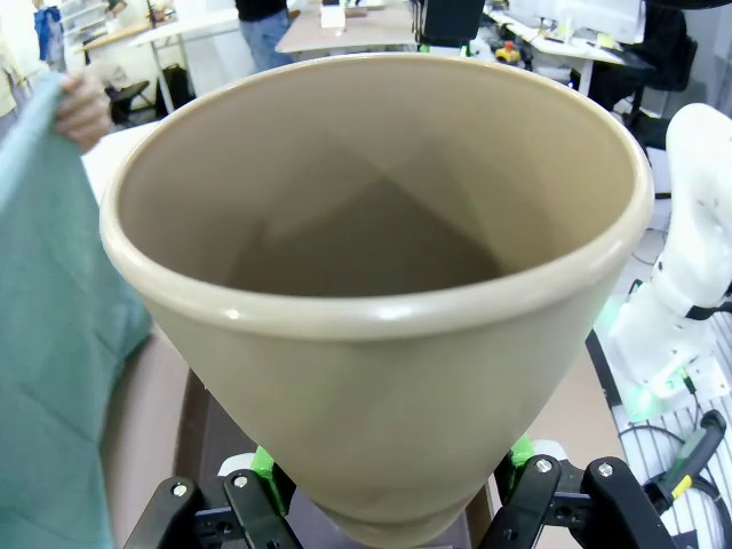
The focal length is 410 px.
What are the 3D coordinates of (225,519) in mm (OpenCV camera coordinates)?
(-34, 59, 86)

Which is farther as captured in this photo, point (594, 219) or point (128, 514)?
point (128, 514)

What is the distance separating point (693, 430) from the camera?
0.469 metres

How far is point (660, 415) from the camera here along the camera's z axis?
494 millimetres

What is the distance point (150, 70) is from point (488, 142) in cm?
386.0

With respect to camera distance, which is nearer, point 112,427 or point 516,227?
point 516,227

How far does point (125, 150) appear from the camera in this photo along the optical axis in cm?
93.3

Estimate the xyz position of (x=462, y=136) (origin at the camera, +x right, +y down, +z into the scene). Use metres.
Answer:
(0.027, -0.040, 0.107)

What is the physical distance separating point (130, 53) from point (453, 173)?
392.6 centimetres

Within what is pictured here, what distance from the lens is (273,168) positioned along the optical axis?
109mm

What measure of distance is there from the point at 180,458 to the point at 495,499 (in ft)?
0.978

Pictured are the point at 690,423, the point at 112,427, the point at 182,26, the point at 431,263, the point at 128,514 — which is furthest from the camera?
the point at 182,26

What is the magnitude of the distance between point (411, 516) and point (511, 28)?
2202 millimetres

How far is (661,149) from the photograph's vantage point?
60.12 inches

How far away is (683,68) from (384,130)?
2.510 m

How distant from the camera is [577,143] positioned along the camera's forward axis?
81mm

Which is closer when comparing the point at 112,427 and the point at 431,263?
the point at 431,263

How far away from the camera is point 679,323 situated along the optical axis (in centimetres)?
44.1

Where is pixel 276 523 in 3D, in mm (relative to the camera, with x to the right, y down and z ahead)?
(-21, 57, 85)

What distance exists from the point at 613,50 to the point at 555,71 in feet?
1.080

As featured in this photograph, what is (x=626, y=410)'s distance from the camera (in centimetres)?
51.2

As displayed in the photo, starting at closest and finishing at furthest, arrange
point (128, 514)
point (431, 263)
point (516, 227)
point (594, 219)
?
1. point (594, 219)
2. point (516, 227)
3. point (431, 263)
4. point (128, 514)

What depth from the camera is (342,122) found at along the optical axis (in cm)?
11.0
